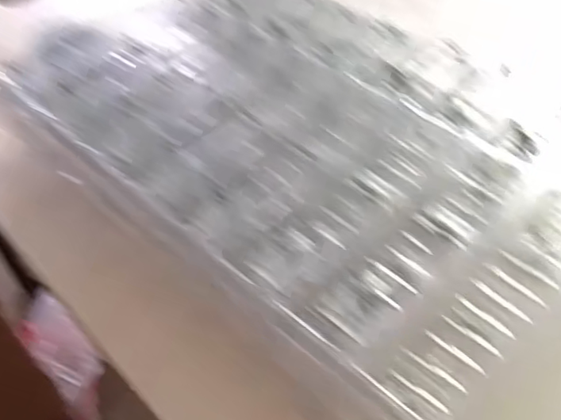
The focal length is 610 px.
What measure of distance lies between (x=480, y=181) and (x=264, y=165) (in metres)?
0.140

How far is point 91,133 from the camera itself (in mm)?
414

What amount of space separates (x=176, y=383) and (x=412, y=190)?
0.195 meters

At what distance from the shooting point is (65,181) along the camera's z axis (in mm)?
453

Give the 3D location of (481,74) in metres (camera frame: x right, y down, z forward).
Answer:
(0.153, -0.103, 0.458)

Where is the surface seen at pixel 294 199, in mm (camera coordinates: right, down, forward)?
(9, -7, 376)

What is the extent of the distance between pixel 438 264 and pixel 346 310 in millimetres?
60

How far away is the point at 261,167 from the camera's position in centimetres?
39.7

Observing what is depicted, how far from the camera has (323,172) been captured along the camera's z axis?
39.3cm

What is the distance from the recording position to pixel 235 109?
43.3 cm

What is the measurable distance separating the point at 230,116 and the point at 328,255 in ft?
0.466

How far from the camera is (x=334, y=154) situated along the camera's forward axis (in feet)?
1.330

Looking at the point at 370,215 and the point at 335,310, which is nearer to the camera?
the point at 335,310

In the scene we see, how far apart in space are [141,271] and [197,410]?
98mm

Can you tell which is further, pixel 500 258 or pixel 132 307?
pixel 132 307

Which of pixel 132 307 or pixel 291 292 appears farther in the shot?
pixel 132 307

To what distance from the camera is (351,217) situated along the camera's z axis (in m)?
0.366

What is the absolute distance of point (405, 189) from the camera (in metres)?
0.382

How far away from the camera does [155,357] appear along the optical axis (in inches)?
15.48

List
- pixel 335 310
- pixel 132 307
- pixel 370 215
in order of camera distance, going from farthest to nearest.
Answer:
pixel 132 307
pixel 370 215
pixel 335 310

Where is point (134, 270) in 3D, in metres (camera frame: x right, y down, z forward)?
(-0.098, 0.041, 0.413)

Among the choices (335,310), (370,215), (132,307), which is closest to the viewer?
(335,310)
